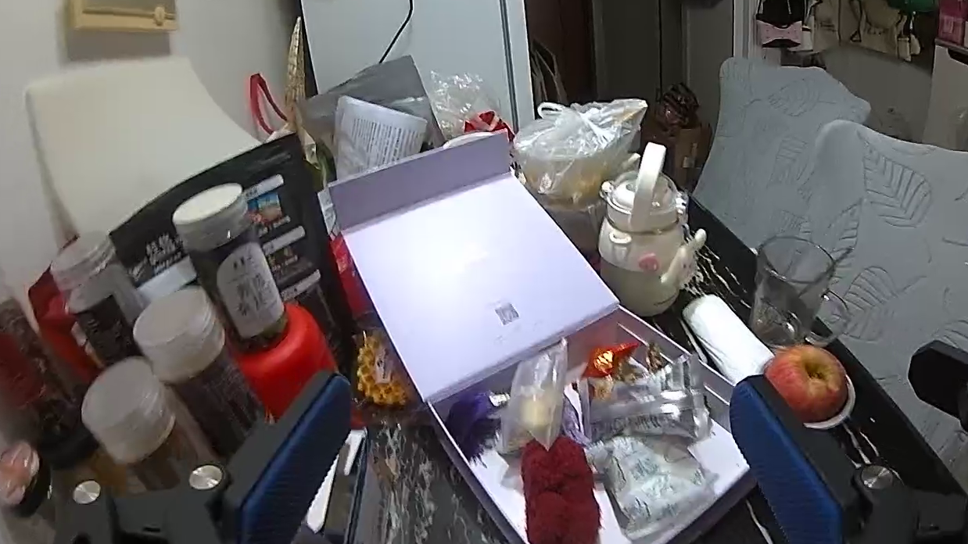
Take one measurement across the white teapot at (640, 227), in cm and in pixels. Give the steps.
Real span: about 15.3 cm
Opposite edges: (617, 178), (674, 299)
Apparent span = sqrt((674 - 617)^2 + (299 - 178)^2) = 134 px
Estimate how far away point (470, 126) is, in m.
0.821
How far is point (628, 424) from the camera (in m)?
0.352
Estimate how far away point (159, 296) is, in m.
0.322
